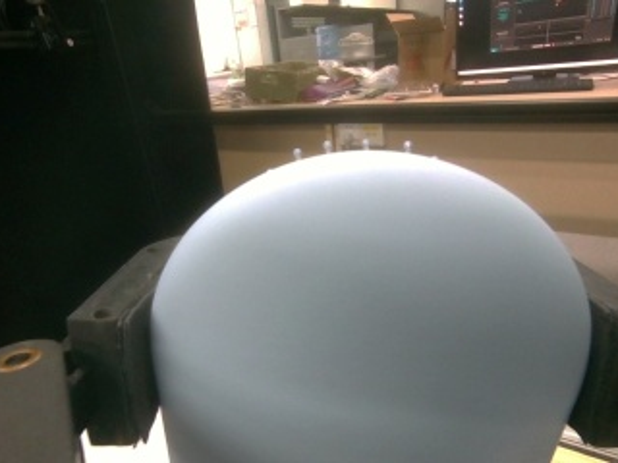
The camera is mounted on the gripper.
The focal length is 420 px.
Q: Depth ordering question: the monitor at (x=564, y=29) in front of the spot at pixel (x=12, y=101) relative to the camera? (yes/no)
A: No.
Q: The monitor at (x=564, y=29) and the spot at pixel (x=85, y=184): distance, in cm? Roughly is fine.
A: 167
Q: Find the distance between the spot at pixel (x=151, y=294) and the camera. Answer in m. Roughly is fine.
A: 0.08
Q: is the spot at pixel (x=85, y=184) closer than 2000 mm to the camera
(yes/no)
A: Yes.
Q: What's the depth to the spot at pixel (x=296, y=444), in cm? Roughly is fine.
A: 7
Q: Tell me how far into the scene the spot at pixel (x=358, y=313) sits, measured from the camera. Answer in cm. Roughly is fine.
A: 7
